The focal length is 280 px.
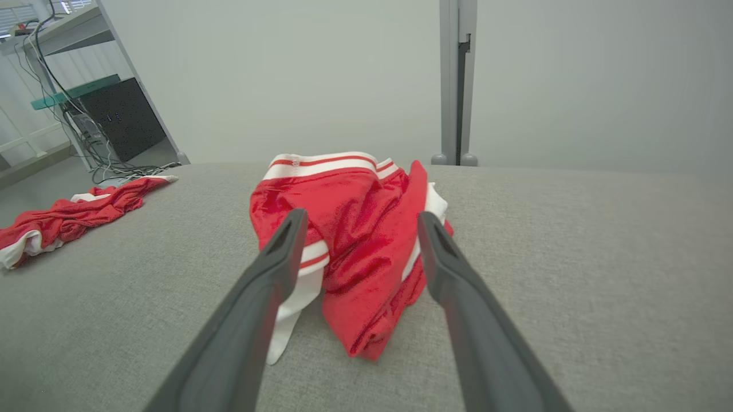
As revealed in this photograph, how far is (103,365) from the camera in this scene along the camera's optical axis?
22.7 cm

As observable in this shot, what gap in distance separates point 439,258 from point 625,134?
2.255 ft

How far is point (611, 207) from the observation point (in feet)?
0.930

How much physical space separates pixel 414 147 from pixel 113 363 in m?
0.659

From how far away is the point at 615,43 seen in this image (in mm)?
464

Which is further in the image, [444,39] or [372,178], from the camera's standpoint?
[444,39]

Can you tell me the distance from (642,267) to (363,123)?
617 millimetres

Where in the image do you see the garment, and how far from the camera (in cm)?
[355, 229], 19.2 cm

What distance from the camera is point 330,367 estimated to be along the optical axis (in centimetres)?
19.5

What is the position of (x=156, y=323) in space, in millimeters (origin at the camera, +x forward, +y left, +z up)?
(250, 191, -112)

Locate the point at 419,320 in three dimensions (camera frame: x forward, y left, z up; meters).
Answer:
(0.210, -0.041, -0.089)

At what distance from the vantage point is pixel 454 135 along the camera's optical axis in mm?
672

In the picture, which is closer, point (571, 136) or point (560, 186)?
point (560, 186)

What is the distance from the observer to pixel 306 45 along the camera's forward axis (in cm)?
66.3

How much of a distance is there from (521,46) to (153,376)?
703 mm

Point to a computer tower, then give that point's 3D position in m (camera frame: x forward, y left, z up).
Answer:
(86, 132), at (1.761, 1.827, 0.458)

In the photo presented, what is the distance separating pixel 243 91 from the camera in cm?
80.5

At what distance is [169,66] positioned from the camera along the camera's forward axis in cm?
84.7

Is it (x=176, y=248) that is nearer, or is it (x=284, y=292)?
(x=284, y=292)
